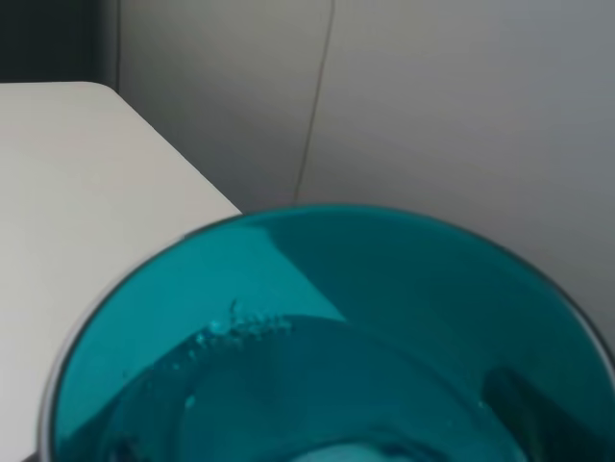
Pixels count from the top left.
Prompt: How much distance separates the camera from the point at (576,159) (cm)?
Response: 39.3 centimetres

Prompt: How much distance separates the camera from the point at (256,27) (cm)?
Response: 54.5 centimetres

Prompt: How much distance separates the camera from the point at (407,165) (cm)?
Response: 48.3 centimetres

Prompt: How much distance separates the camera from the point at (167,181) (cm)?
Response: 48.5 centimetres

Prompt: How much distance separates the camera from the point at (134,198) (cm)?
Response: 45.3 centimetres

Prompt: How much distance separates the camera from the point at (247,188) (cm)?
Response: 63.1 centimetres

